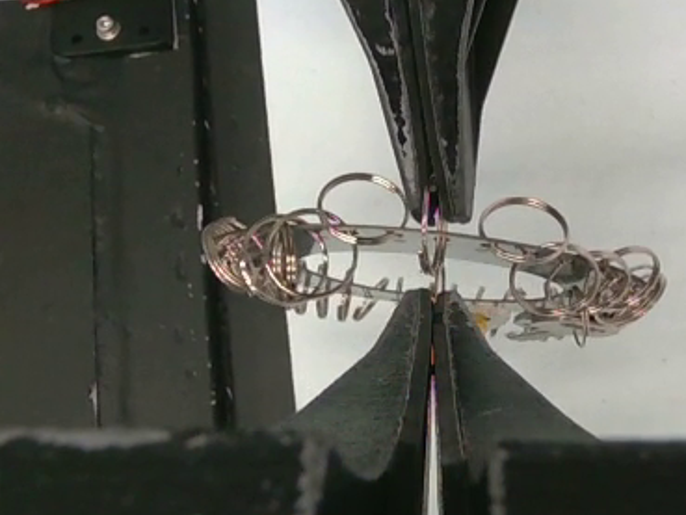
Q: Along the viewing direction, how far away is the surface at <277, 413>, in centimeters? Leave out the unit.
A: 40.0
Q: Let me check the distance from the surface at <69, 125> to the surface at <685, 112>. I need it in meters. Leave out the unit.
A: 0.365
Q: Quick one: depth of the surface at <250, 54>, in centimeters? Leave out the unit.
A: 45.1
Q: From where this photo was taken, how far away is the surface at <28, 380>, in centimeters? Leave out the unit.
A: 41.1
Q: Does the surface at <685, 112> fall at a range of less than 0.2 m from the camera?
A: No
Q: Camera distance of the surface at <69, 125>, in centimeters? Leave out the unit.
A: 44.3
